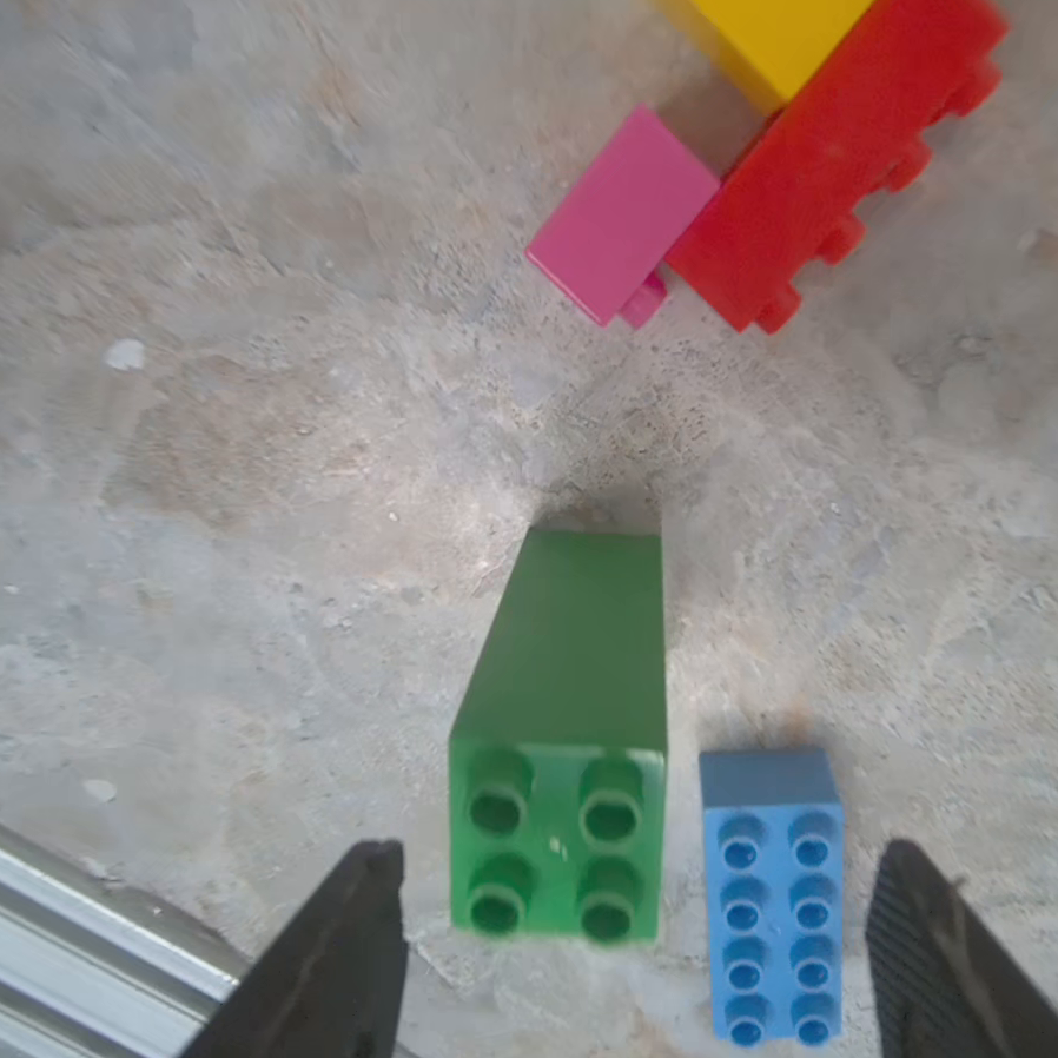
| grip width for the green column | 31 millimetres. |
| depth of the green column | 136 millimetres. |
